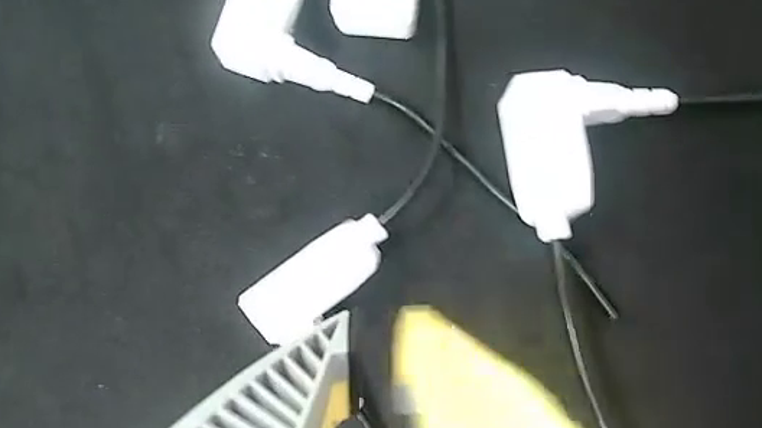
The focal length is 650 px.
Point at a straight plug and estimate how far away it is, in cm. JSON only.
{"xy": [311, 278], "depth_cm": 22.6}
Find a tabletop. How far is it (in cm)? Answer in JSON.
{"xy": [88, 177], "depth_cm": 26.5}
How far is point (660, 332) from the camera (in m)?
0.24
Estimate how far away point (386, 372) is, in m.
0.25
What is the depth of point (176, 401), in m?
0.26
